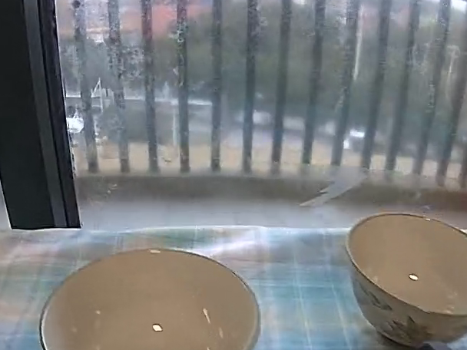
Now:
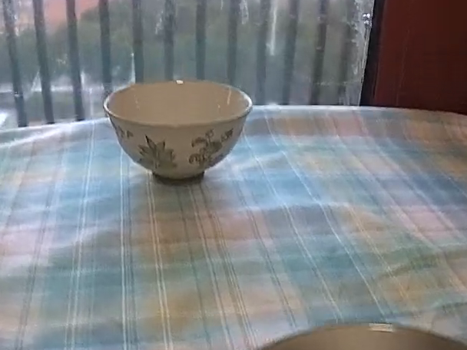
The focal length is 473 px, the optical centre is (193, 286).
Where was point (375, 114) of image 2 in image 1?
out of view
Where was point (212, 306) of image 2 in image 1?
out of view
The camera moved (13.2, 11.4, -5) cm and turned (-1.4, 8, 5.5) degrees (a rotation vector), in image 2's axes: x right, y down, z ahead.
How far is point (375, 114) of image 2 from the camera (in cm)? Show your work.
Same point in image 1: out of view, so can't triangulate
Estimated depth ≈ 52.5 cm
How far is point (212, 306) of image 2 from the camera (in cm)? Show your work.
Same point in image 1: out of view, so can't triangulate
Estimated depth ≈ 28.6 cm
